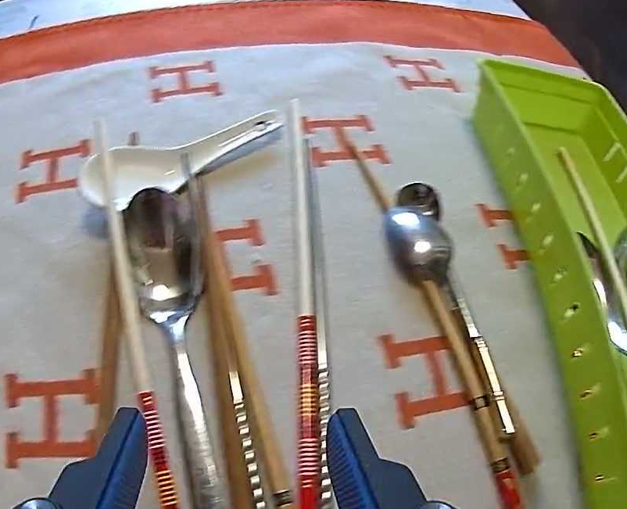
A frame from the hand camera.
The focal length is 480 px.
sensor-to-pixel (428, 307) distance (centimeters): 23
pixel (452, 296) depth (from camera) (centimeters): 23
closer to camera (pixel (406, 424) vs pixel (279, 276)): pixel (406, 424)
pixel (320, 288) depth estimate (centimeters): 23
